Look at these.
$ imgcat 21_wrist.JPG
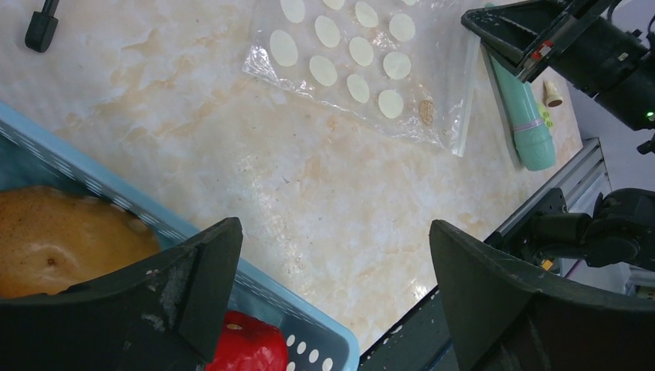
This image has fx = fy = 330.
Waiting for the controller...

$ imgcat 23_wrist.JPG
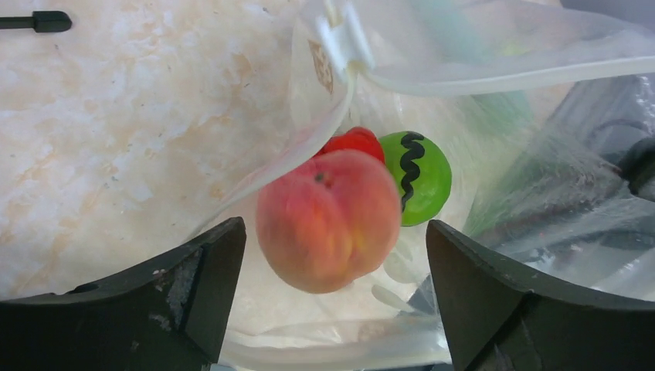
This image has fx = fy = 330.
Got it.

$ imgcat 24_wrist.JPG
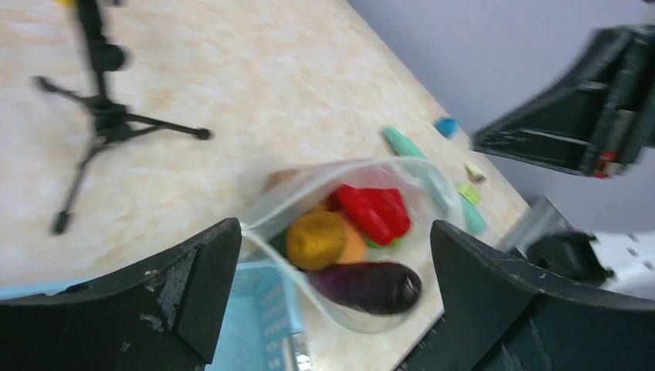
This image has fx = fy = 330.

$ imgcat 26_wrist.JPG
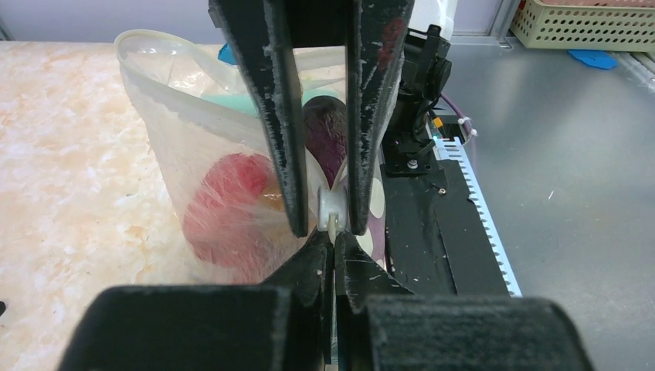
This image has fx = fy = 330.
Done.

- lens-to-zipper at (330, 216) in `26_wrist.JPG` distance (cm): 11.8
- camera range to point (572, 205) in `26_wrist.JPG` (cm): 41.1
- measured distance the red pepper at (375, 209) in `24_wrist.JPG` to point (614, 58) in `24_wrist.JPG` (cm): 22.8
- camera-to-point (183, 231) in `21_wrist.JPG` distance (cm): 15.6
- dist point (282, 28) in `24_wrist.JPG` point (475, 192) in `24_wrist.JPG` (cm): 48.0
